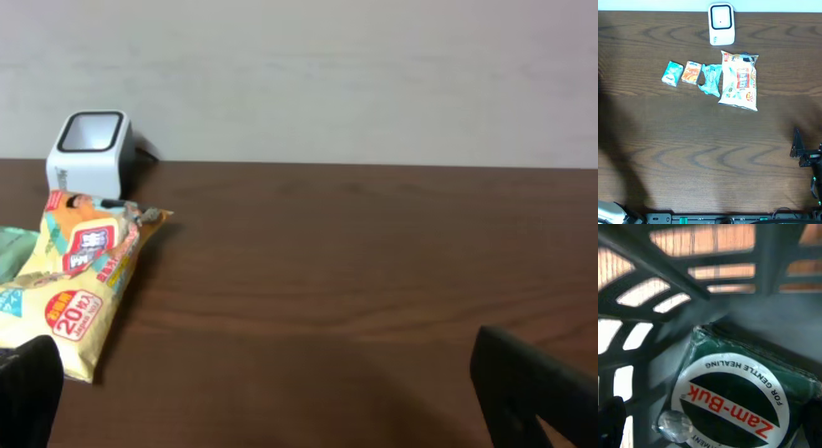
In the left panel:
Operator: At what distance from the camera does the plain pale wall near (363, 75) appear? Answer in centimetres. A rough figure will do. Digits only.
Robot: 57
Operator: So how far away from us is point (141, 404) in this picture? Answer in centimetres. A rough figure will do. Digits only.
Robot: 26
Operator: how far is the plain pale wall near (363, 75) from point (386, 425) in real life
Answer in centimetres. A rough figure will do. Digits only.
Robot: 45
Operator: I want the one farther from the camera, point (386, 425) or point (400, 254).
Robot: point (400, 254)
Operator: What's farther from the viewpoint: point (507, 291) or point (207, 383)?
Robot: point (507, 291)
